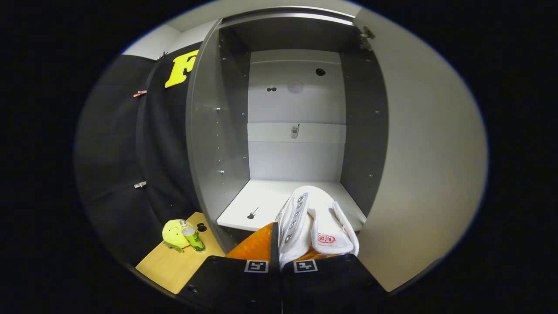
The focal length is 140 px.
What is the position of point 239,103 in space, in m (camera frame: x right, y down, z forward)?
(-0.134, -0.207, 0.387)

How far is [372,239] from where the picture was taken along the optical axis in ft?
0.66

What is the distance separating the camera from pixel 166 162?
60.2 centimetres

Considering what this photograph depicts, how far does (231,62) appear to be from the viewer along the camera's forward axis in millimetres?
276

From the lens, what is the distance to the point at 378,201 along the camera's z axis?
222 mm

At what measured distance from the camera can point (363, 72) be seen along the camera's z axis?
241mm

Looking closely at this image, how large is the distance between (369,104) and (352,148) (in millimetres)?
172

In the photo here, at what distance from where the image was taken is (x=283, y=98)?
1.486ft

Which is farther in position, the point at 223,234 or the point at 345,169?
the point at 345,169

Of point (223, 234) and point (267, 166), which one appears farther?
point (267, 166)

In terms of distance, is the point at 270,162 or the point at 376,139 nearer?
the point at 376,139

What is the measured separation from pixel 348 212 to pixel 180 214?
957mm

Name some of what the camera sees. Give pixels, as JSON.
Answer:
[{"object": "white shoe", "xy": [316, 222]}]

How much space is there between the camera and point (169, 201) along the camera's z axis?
672 millimetres

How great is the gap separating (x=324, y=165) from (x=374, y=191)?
267 mm

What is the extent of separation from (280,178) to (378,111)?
16.60 inches

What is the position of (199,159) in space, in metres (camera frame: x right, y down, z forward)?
(-0.149, -0.006, 0.225)

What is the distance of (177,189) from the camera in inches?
25.63
